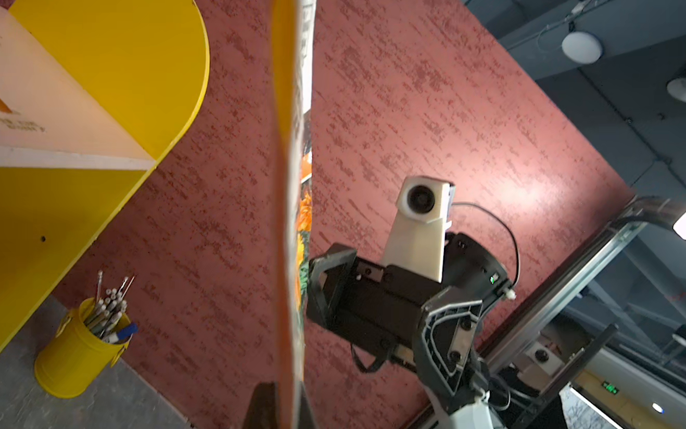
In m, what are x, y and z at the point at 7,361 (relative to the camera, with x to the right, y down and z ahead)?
(-0.501, 0.207, 0.450)

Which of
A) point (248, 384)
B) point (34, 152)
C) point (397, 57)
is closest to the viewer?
point (34, 152)

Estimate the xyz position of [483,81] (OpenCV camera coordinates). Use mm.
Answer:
(267, -245, 744)

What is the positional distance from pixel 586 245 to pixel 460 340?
688mm

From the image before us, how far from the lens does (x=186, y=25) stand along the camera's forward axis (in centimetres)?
30.5

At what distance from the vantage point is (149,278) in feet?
2.243

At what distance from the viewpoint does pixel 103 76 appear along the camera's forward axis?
0.981 ft

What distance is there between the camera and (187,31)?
30.6 cm

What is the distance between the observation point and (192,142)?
661 mm

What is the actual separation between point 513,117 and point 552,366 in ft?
1.505

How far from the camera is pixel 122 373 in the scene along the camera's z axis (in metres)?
0.616

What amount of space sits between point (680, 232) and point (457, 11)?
516 millimetres

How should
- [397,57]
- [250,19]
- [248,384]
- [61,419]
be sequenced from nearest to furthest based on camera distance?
[61,419]
[250,19]
[397,57]
[248,384]

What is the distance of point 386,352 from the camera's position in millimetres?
277

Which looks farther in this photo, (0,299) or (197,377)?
(197,377)

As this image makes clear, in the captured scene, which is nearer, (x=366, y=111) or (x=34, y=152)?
(x=34, y=152)

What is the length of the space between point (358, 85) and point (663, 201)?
59.8cm

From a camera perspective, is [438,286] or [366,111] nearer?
[438,286]

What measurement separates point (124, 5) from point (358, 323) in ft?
1.127

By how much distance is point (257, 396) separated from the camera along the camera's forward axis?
8.5 cm

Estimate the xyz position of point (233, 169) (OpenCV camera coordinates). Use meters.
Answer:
(-0.224, -0.085, 0.683)

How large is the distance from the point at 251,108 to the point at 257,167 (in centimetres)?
11.2

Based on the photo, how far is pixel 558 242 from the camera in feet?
2.692
